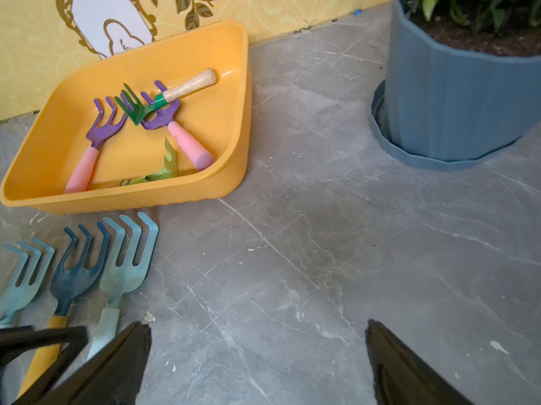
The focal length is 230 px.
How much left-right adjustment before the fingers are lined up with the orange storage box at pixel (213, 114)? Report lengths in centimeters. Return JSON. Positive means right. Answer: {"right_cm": -5.8}
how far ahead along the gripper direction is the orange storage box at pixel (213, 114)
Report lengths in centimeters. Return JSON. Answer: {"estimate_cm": 31.7}
